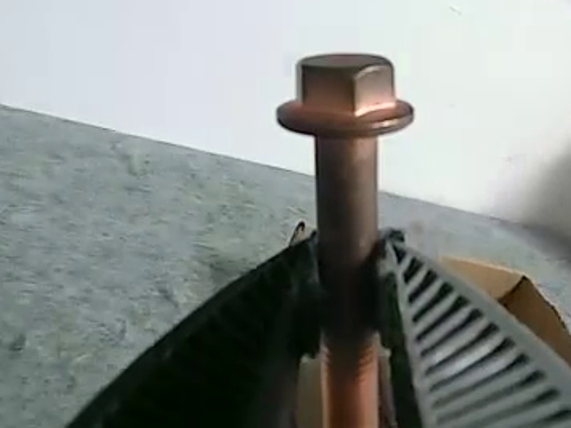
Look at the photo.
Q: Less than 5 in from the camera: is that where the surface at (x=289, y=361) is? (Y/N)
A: Y.
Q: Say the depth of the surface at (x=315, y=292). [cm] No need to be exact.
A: 12 cm.
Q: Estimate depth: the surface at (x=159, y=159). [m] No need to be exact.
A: 0.47 m.
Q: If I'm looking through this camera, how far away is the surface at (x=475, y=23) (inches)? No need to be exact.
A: 20 in.
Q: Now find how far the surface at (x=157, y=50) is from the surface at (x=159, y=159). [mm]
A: 69 mm.
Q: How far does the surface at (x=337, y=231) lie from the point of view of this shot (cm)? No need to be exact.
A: 11 cm.
